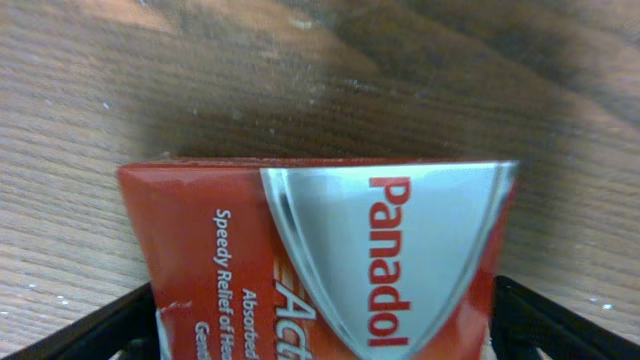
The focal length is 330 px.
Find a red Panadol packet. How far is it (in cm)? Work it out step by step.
Position in the image: (321, 258)
Endpoints: (146, 259), (495, 259)
Size in the image = 495 - 146 = 349 px
Real size ≈ 7.5 cm
Distance from the camera = focal length · real size / size in the image = 330 · 7.5 / 349 = 7.1 cm
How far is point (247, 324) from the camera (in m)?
0.067
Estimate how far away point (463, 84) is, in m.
0.095
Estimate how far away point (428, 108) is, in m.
0.096
